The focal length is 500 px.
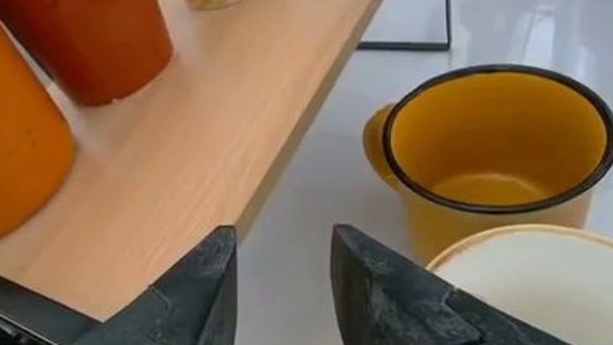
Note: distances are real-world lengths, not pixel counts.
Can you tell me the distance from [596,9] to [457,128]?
26.2cm

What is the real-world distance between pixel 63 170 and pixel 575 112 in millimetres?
277

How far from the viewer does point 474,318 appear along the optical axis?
69mm

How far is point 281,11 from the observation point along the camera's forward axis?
1.051ft

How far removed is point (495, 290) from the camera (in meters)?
0.197

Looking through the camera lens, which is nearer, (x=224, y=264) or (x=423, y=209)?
(x=224, y=264)

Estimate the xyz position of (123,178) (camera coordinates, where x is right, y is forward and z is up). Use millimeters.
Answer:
(-93, 241, -3)

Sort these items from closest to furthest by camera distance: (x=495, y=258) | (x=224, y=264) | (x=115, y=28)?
(x=224, y=264), (x=495, y=258), (x=115, y=28)

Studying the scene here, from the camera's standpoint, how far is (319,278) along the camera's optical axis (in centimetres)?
35.4

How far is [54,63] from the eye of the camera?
0.264 m

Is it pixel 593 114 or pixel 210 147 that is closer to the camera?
pixel 210 147

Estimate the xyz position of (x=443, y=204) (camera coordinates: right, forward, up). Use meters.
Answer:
(0.066, 0.252, -0.016)

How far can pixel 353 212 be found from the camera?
38.9cm

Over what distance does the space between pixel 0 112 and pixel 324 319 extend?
230 mm

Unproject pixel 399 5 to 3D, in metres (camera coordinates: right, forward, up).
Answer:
(0.103, 0.577, 0.189)

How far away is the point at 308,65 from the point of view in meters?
0.273

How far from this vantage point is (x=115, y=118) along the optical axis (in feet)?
0.918

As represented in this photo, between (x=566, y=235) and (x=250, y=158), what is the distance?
131mm

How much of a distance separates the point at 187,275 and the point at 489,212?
0.639 ft

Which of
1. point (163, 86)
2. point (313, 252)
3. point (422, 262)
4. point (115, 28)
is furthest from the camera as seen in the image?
point (313, 252)

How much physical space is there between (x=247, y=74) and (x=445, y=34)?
0.302 metres

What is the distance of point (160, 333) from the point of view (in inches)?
2.38

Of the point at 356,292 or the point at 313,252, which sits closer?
the point at 356,292
